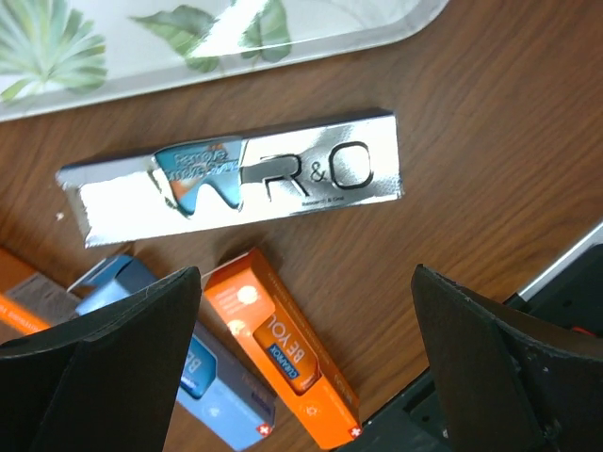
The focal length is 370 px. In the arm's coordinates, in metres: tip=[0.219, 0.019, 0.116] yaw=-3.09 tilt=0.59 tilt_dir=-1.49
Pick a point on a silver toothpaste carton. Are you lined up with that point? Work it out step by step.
Silver toothpaste carton: pixel (246, 178)
Spot straight below the gripper: (310, 214)
Offset right in the picture ≈ -0.033 m
Offset up in the picture ≈ 0.031 m
Picture right, in the arm's axes = (cos(yaw), sin(yaw)) = (cos(-3.09), sin(-3.09)) = (-0.999, -0.052)
Picture up, in the arm's axes = (-sin(yaw), cos(yaw)) = (0.052, -0.999)
Move = offset right × picture right + offset up × picture up = -0.033 × (-0.999, -0.052) + 0.031 × (0.052, -0.999) = (0.035, -0.029) m
New position = tip + move = (0.219, 0.019) + (0.035, -0.029) = (0.254, -0.010) m
Distance to move = √(0.035² + (-0.029)²) = 0.045 m
Lined up (within 0.02 m)? 0.045 ≥ 0.02, so no
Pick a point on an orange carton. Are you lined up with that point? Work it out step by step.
Orange carton: pixel (246, 292)
Spot straight below the gripper: (310, 214)
Offset right in the picture ≈ -0.039 m
Offset up in the picture ≈ -0.043 m
Picture right, in the arm's axes = (cos(yaw), sin(yaw)) = (cos(-3.09), sin(-3.09)) = (-0.999, -0.052)
Picture up, in the arm's axes = (-sin(yaw), cos(yaw)) = (0.052, -0.999)
Move = offset right × picture right + offset up × picture up = -0.039 × (-0.999, -0.052) + (-0.043) × (0.052, -0.999) = (0.037, 0.045) m
New position = tip + move = (0.219, 0.019) + (0.037, 0.045) = (0.256, 0.064) m
Distance to move = √(0.037² + 0.045²) = 0.058 m
Lined up (within 0.02 m)? 0.058 ≥ 0.02, so no
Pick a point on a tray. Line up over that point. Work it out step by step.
Tray: pixel (76, 52)
Spot straight below the gripper: (310, 214)
Offset right in the picture ≈ -0.134 m
Offset up in the picture ≈ 0.099 m
Picture right, in the arm's axes = (cos(yaw), sin(yaw)) = (cos(-3.09), sin(-3.09)) = (-0.999, -0.052)
Picture up, in the arm's axes = (-sin(yaw), cos(yaw)) = (0.052, -0.999)
Move = offset right × picture right + offset up × picture up = -0.134 × (-0.999, -0.052) + 0.099 × (0.052, -0.999) = (0.139, -0.092) m
New position = tip + move = (0.219, 0.019) + (0.139, -0.092) = (0.358, -0.073) m
Distance to move = √(0.139² + (-0.092)²) = 0.167 m
Lined up before the move (within 0.02 m)? 0.167 ≥ 0.02, so no
